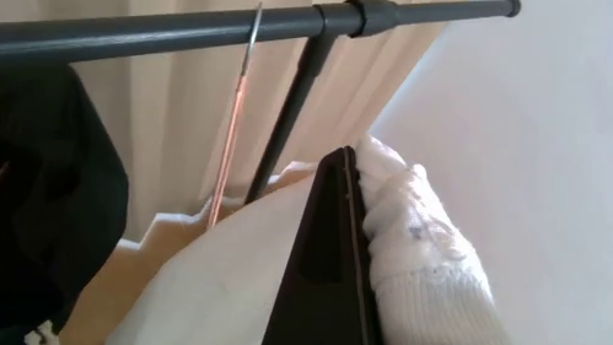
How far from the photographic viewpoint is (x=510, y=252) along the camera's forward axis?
1.390 meters

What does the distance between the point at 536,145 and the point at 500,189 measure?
8.16 inches

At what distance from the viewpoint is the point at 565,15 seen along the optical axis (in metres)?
1.033

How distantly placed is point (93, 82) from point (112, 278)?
2.468 feet

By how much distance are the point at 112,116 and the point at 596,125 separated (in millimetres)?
1235

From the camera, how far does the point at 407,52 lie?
136.9 centimetres

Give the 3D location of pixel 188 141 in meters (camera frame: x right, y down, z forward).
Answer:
(-0.338, -0.088, 1.180)

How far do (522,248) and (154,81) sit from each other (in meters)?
1.265

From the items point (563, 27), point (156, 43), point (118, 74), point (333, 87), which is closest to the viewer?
point (156, 43)

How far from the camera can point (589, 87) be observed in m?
1.040

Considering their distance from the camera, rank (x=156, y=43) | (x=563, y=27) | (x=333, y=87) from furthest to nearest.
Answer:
1. (x=333, y=87)
2. (x=563, y=27)
3. (x=156, y=43)

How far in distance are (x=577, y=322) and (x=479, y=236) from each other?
411 millimetres

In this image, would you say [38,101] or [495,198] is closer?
[38,101]

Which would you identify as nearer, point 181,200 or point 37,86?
point 37,86

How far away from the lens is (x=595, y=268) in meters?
1.165

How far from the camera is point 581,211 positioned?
1.151 meters

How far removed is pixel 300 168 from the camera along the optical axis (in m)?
1.732

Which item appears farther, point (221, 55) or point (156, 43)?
point (221, 55)

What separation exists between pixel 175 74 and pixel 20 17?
1.055ft

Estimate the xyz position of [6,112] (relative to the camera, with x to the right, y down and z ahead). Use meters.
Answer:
(-0.291, -0.059, 0.405)

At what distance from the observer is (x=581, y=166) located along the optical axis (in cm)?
111.4

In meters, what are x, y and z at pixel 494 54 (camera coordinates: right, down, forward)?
(0.585, -0.367, 1.221)

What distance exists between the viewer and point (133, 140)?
3.373ft
